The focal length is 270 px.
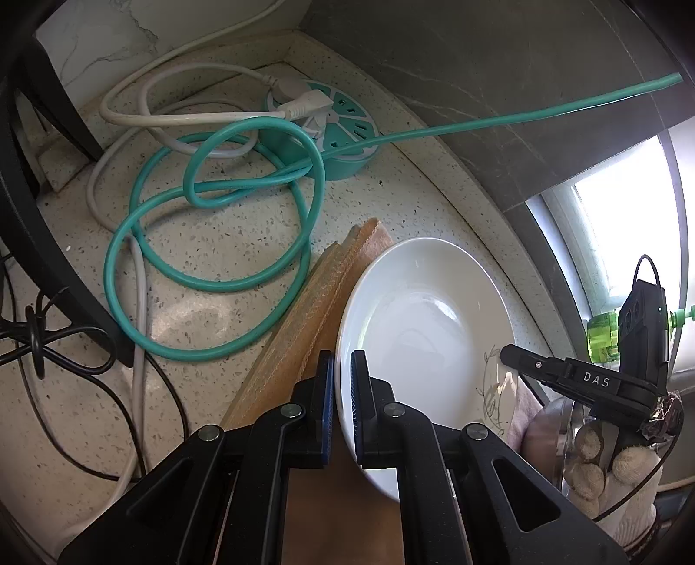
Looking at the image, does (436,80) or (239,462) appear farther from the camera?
(436,80)

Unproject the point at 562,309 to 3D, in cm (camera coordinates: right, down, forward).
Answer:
(37.6, 3.5, 34.2)

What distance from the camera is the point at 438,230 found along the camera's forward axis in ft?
0.935

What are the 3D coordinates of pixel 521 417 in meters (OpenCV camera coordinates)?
(0.213, 0.153, 0.241)

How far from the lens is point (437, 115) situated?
0.797 ft

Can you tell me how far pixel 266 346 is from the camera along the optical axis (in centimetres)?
15.6

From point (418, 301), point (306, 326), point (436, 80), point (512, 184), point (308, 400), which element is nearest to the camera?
point (308, 400)

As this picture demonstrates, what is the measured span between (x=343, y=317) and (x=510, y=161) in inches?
10.80

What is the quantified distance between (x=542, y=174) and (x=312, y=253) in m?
0.277

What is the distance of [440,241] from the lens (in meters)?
0.177

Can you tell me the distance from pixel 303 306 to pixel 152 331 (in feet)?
0.311

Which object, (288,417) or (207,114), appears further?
(207,114)

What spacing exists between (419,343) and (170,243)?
0.603ft

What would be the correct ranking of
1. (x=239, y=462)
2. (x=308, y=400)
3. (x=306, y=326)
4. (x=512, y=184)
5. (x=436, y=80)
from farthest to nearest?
(x=512, y=184) → (x=436, y=80) → (x=306, y=326) → (x=308, y=400) → (x=239, y=462)

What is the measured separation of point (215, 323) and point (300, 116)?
144 millimetres

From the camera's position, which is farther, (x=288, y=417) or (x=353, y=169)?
(x=353, y=169)

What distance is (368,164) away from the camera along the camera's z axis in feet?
0.838

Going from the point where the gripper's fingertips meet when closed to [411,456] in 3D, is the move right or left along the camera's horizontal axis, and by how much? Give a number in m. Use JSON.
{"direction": "right", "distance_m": 0.018}

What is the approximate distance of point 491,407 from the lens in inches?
7.26

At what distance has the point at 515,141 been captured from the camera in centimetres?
21.7

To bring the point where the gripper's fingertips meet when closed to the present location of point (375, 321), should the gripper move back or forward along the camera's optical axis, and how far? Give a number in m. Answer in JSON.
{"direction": "forward", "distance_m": 0.033}

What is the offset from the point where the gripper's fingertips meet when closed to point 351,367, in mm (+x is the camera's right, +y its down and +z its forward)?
(4, -1, -20)

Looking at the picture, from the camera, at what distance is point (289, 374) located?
12.2cm

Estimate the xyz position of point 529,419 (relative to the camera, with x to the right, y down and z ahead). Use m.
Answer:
(0.239, 0.166, 0.251)

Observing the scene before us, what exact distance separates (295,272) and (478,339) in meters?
0.160

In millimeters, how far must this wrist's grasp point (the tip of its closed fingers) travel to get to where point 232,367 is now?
71

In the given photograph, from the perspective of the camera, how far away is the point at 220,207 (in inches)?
6.66
